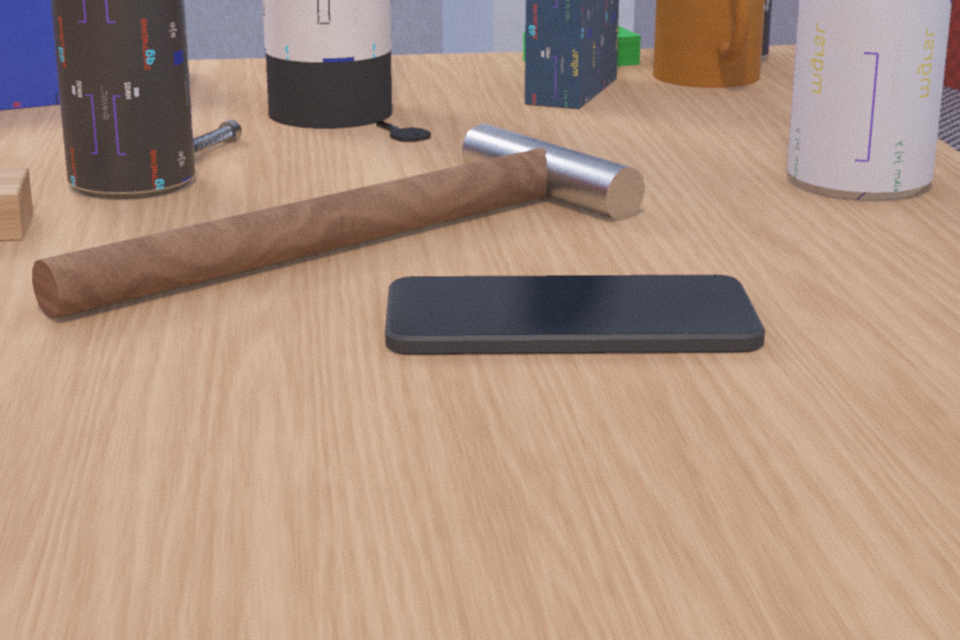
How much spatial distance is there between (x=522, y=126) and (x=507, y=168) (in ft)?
0.567

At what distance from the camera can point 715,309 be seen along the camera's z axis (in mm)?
662

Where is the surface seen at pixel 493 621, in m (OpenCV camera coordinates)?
(0.004, 0.084, 0.456)

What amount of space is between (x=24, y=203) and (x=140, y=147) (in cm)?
6.9

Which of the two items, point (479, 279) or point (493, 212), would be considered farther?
point (493, 212)

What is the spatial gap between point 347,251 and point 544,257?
0.299 ft

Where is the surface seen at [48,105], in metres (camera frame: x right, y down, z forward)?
(-0.269, -0.134, 1.019)

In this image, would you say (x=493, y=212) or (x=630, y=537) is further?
(x=493, y=212)

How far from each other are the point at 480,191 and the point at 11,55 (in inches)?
14.43

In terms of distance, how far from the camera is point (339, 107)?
963 millimetres

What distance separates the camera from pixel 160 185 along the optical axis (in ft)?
2.731

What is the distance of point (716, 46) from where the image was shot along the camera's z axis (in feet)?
3.469

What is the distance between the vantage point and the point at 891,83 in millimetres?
805

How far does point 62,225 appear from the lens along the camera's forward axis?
79.2cm

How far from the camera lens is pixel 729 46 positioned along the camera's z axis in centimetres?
103.3

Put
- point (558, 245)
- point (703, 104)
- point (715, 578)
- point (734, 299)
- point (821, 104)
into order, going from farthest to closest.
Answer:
point (703, 104), point (821, 104), point (558, 245), point (734, 299), point (715, 578)

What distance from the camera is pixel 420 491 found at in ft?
1.737

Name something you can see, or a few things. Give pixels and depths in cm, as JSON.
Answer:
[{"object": "bolt", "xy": [218, 135], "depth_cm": 92.1}, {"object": "hammer", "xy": [338, 220], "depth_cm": 74.2}]
